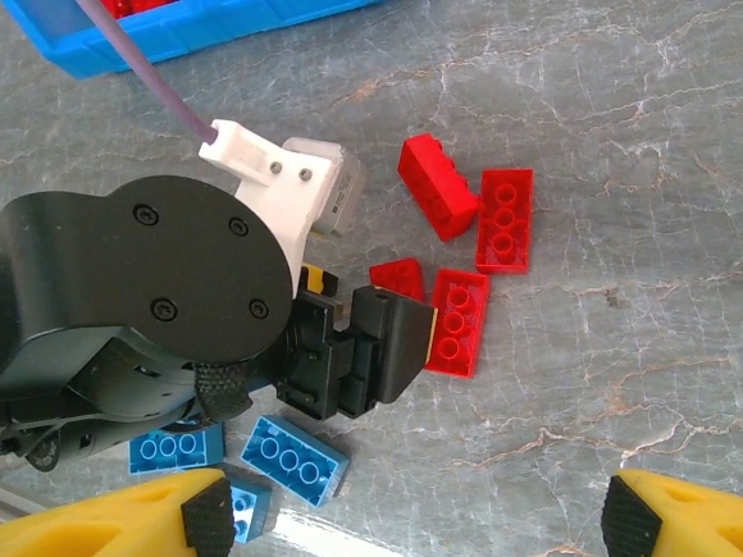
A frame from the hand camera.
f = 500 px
> For the light blue lego at (251,498) to end up horizontally centred in the image, which way sideways does it need to move?
right
> with the red lego at (437,186) stationary, does the gripper need to move left to line up with it?
no
> To drag the red lego at (437,186) across to the light blue lego at (251,498), does it go up or down in the image?
down
